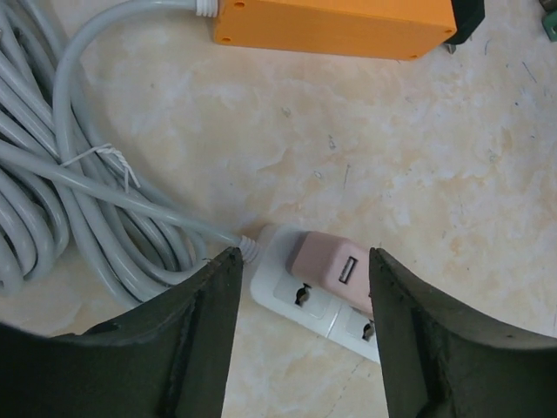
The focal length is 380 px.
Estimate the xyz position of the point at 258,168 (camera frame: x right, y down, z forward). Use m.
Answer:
(-0.012, -0.026, 0.241)

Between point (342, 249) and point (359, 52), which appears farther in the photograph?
point (359, 52)

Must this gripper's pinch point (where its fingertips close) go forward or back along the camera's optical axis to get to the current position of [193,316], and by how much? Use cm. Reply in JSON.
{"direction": "back", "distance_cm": 6.3}

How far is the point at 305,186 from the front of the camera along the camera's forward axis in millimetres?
250

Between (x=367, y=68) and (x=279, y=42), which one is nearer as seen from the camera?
(x=279, y=42)

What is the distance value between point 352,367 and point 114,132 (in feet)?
0.686

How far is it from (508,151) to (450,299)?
28.2 centimetres

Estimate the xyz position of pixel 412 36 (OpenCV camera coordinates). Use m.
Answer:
(0.091, -0.117, 0.247)

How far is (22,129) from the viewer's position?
17.3cm

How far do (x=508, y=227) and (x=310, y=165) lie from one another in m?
0.190

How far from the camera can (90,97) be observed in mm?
213

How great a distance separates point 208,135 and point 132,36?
0.070m

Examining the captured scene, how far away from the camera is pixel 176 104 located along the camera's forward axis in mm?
228

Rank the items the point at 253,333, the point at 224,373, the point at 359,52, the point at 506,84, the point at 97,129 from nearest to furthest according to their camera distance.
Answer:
the point at 224,373, the point at 97,129, the point at 253,333, the point at 359,52, the point at 506,84

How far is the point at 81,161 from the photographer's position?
182mm

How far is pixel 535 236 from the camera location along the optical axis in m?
0.319

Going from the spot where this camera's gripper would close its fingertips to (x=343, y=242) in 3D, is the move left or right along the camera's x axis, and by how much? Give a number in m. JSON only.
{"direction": "right", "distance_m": 0.019}

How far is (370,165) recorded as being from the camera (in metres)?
0.268

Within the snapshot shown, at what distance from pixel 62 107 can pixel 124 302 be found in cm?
9.5

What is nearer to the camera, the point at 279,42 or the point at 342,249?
the point at 342,249

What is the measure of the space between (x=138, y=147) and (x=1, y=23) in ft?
0.258

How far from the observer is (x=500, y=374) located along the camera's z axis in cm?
5.0

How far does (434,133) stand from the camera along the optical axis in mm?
290

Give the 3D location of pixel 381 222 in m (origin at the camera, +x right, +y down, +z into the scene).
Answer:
(0.075, 0.010, 0.267)

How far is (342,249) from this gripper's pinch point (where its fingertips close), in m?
0.026

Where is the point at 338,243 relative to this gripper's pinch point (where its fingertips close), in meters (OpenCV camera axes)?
(0.017, -0.004, 0.020)

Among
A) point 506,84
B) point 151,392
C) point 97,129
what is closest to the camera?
point 151,392
